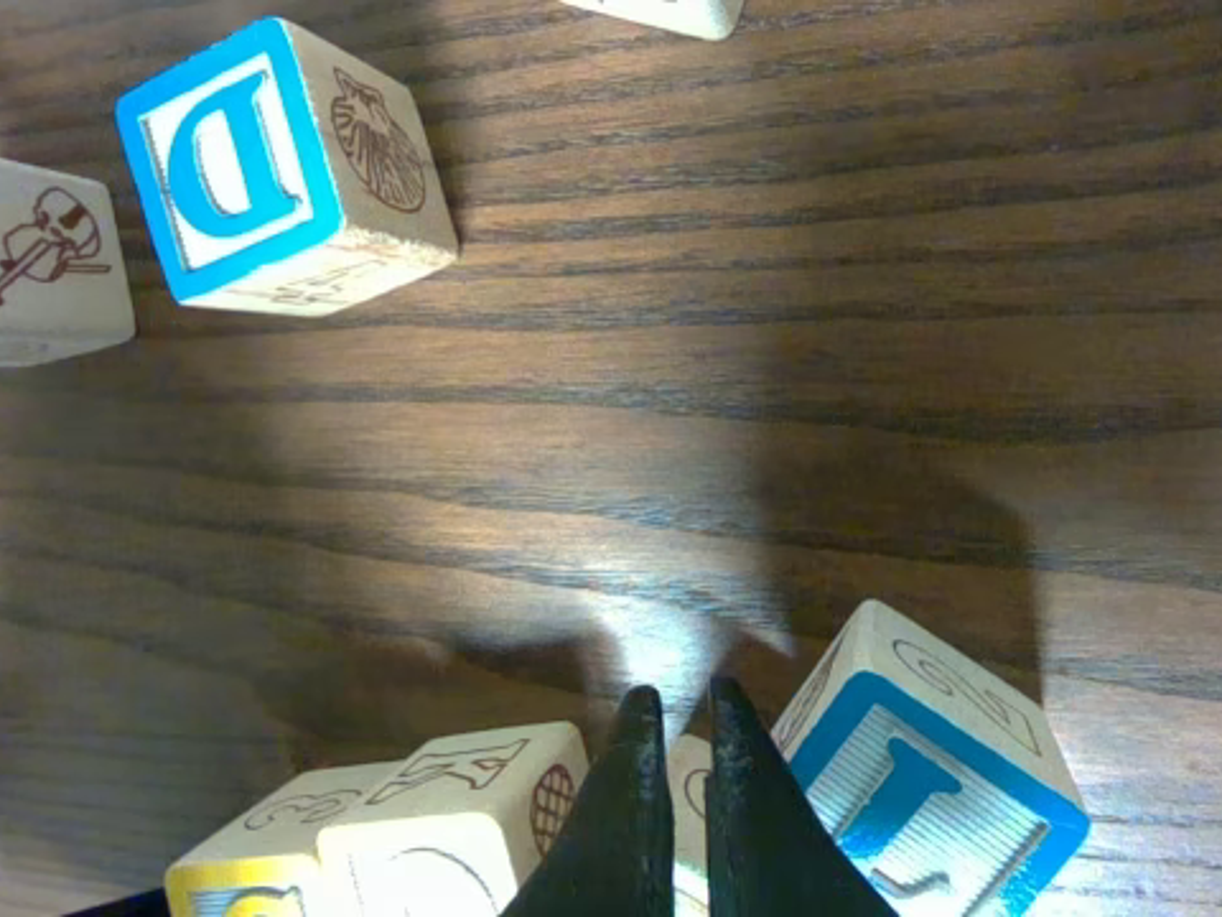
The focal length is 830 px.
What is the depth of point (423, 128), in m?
0.134
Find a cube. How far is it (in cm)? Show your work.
Position in the image: (281, 164)
Edge pixels: (145, 216), (420, 125)
Span in the image = √((420 - 145)² + (216 - 125)²) = 290 px
True span ≈ 4.1 cm
Distance = focal length · true span / span in the image = 830 · 4.1 / 290 = 11.7 cm
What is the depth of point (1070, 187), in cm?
10.9
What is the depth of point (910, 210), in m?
0.115
